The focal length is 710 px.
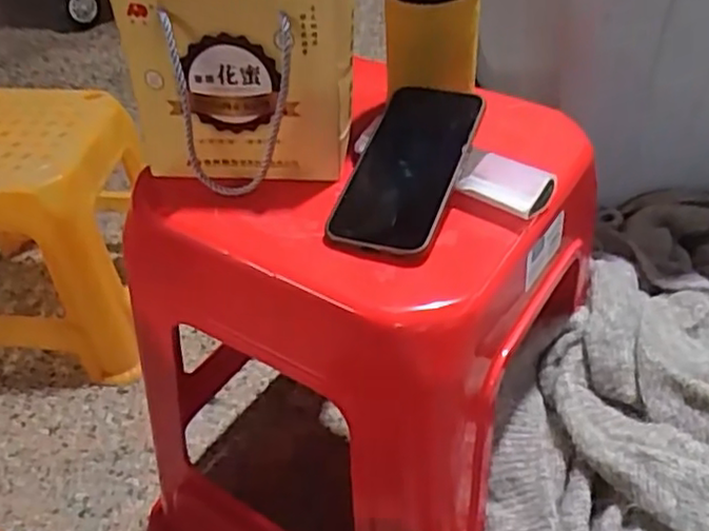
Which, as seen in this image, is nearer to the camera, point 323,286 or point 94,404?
point 323,286

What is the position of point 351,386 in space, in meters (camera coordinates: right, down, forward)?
(-0.002, 0.085, 0.497)

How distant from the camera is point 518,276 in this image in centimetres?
50.2

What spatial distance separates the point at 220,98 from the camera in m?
0.497

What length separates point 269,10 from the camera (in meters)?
0.451

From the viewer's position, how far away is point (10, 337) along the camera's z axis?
0.966 metres

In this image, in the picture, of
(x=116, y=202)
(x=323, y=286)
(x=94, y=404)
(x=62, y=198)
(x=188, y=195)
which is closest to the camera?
(x=323, y=286)

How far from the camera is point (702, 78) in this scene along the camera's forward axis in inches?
33.93

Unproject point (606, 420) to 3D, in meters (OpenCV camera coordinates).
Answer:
(0.218, 0.135, 0.609)

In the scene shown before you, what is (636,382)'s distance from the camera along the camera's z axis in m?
0.613

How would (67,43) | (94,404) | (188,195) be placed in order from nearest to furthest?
1. (188,195)
2. (94,404)
3. (67,43)

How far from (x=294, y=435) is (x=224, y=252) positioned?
487 mm

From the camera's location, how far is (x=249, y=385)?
1.012 m

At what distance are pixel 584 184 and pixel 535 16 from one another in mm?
423

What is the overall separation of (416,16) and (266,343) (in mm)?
269

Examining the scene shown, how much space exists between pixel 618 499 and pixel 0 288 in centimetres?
97.9

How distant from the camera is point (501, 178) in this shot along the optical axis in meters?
0.507

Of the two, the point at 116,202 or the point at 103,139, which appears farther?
the point at 116,202

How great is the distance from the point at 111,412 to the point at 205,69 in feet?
2.081

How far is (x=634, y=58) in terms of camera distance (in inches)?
34.50

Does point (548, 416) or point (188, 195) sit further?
point (548, 416)

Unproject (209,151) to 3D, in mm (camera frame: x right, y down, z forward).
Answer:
(-107, -84, 522)

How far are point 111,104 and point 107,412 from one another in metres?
0.420
